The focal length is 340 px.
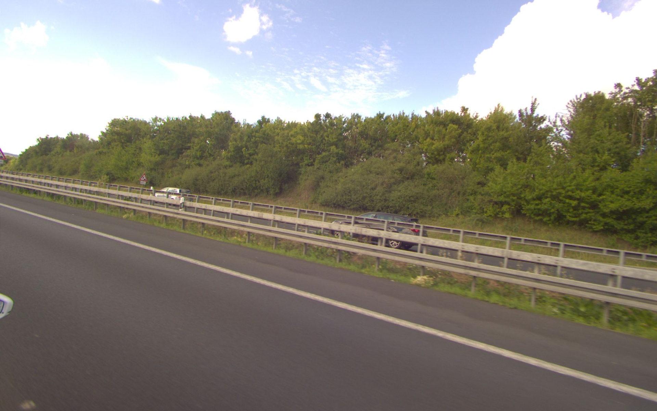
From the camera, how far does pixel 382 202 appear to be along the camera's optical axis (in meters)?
31.8

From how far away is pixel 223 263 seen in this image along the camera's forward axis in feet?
26.3

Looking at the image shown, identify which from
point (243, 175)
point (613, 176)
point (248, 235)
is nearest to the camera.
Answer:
point (248, 235)

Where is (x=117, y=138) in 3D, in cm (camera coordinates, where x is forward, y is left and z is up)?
(6418, 4037, 1391)

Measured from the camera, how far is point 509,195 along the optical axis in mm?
26942

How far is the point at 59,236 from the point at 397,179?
27998 millimetres

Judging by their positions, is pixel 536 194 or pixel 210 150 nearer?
pixel 536 194

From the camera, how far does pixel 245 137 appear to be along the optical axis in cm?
4559

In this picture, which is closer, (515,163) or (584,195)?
(584,195)

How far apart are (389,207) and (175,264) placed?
26151mm

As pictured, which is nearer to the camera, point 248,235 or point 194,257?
point 194,257

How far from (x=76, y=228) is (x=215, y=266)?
245 inches

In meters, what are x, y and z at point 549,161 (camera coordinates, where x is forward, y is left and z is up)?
(25.19, -16.34, 3.83)

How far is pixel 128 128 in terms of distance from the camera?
61.3 m

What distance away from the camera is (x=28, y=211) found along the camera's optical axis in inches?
528

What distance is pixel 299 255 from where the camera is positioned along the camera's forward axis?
10653 mm

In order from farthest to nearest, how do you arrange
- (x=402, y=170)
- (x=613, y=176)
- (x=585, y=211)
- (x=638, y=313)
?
(x=402, y=170), (x=585, y=211), (x=613, y=176), (x=638, y=313)

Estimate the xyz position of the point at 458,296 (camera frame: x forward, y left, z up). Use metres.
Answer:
(7.76, -2.96, -1.80)

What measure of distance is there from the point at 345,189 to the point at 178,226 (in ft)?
71.0

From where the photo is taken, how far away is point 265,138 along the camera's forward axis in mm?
46669

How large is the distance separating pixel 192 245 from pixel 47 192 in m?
19.4

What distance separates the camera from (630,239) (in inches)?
886

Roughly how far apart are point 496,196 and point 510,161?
437 centimetres
